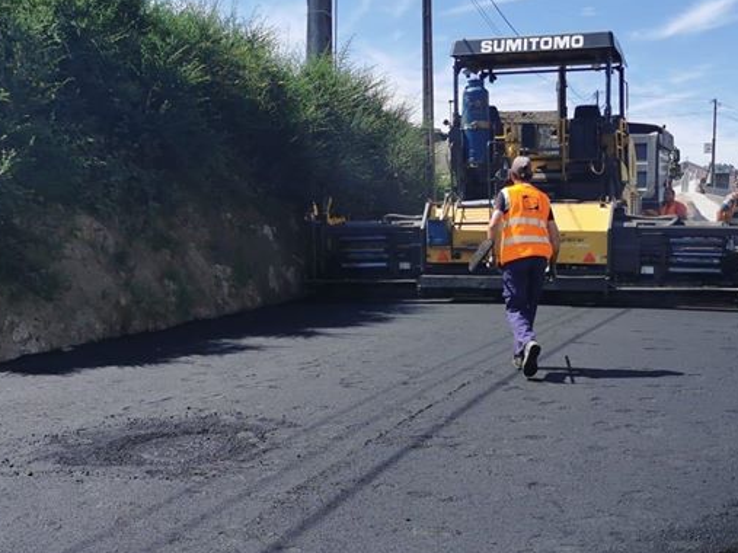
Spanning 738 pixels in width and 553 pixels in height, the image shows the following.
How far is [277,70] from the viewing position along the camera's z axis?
14.6 m

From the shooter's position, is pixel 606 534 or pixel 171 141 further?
pixel 171 141

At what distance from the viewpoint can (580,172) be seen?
45.7ft

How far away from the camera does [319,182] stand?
50.7ft

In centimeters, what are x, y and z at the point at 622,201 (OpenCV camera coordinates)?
(359, -106, 1356)

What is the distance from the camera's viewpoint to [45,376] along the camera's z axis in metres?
8.08

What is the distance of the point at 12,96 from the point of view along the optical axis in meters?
9.55

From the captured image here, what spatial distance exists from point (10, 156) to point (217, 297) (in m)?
3.86

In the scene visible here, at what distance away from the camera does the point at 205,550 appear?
3.84m

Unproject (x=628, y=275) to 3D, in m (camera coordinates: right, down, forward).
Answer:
(3.36, -0.01, 12.38)

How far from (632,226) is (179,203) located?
5768 millimetres

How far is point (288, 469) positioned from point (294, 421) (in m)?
1.09

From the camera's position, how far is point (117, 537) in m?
4.02

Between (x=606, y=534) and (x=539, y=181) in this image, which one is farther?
(x=539, y=181)

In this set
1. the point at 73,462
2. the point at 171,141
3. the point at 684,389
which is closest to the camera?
the point at 73,462

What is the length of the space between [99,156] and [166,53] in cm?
179

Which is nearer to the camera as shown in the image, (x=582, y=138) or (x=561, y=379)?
(x=561, y=379)

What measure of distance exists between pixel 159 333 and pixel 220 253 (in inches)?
93.6

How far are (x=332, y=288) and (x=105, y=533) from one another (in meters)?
10.1

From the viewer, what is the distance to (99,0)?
443 inches

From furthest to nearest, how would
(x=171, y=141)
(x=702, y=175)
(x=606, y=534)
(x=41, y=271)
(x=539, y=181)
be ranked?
1. (x=702, y=175)
2. (x=539, y=181)
3. (x=171, y=141)
4. (x=41, y=271)
5. (x=606, y=534)

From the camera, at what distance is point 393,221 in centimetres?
1383

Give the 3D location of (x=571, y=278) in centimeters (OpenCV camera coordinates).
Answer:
(261, 3, 1234)
